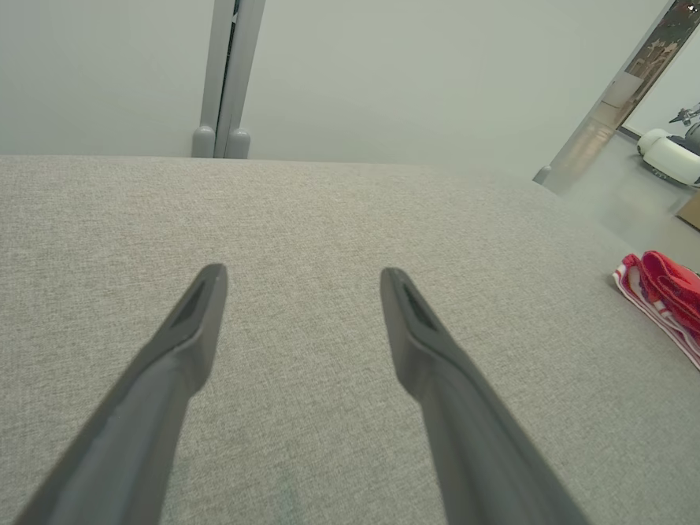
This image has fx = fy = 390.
depth of the surface at (181, 61):
56 cm.
the surface at (390, 445) to the surface at (250, 81) straight line:
64 cm.
3D dist the surface at (387, 170) to the surface at (68, 410):
41 cm.
foreground pick, the surface at (95, 195) vs the surface at (390, 445):
The surface at (390, 445).
camera range to the surface at (68, 410):
14 cm.
the surface at (387, 170) distance from lens:
47 cm.
the surface at (95, 195) to the surface at (181, 61) dist:
42 cm.
